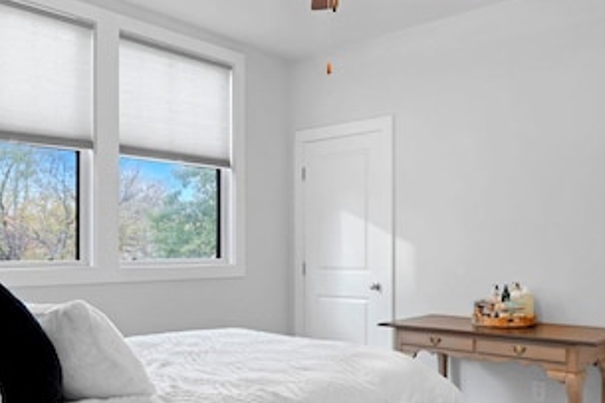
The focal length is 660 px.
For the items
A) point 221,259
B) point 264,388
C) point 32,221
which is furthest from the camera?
point 221,259

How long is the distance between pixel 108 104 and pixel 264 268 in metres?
1.64

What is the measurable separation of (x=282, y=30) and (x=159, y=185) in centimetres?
135

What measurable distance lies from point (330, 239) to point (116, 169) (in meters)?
1.59

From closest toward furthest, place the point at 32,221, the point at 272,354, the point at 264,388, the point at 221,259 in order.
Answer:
1. the point at 264,388
2. the point at 272,354
3. the point at 32,221
4. the point at 221,259

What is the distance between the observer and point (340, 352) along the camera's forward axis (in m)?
2.67

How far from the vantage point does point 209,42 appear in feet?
15.7

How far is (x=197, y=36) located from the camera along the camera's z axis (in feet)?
15.5

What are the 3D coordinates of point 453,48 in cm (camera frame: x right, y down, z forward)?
(99, -99, 429)

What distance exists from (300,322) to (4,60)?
264 centimetres

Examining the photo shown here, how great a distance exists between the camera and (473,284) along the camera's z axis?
4.08 metres

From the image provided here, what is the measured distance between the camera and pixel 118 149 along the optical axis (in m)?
4.28

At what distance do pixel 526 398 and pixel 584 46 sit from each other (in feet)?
6.79

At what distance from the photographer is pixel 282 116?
17.4 feet

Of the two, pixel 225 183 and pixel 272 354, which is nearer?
pixel 272 354

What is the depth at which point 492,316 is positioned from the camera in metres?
3.54

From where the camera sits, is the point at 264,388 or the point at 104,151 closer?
the point at 264,388

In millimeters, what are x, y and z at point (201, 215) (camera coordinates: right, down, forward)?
(-699, 108, 4861)

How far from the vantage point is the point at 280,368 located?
2391 millimetres

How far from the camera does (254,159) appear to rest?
5068mm

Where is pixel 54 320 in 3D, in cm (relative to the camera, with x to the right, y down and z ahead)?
(-68, 34, 193)

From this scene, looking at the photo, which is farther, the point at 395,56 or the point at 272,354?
the point at 395,56

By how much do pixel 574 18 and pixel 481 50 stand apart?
62cm
